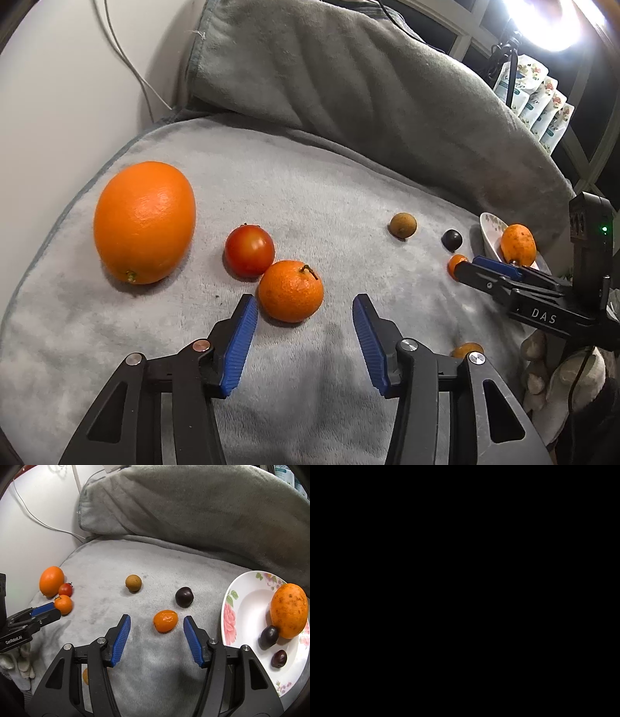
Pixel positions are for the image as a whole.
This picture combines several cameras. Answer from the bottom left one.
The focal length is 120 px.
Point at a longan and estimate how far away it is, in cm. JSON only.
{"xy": [133, 583], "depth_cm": 16.7}
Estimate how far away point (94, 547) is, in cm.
30.7
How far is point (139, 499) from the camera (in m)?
0.19
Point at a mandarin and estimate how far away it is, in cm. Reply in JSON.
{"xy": [63, 604], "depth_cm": 15.7}
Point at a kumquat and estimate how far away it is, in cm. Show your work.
Position in the image: (165, 621)
Opposite edges: (155, 628), (176, 612)
Span in the image = √((176 − 155)² + (628 − 612)²) = 26 px
True span ≈ 2.9 cm
Depth = focal length × true span ÷ span in the image = 120 × 2.9 ÷ 26 = 13.4 cm
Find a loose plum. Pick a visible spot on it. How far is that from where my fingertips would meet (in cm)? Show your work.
Where the fingertips would meet: pixel (156, 620), depth ≈ 12.9 cm
Loose plum: pixel (184, 596), depth ≈ 14.3 cm
Forward = object depth − fingertip depth = 14.3 − 12.9 = 1.4 cm
Right of the fingertips ≈ 3.4 cm
Down from the fingertips ≈ -2.5 cm
Straight-line distance = √(forward² + right² + down²) = √(1.4² + 3.4² + (-2.5)²) = 4.4 cm
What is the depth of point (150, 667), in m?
0.11
